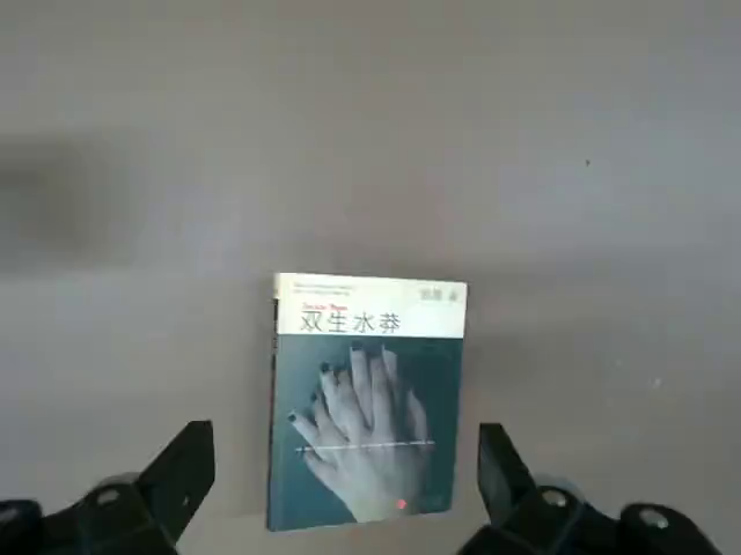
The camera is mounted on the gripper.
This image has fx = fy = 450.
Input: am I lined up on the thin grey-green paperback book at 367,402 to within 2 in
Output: No.
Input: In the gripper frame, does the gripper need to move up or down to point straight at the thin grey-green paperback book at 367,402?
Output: Down.
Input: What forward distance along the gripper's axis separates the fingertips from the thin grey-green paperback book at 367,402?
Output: 221 mm.
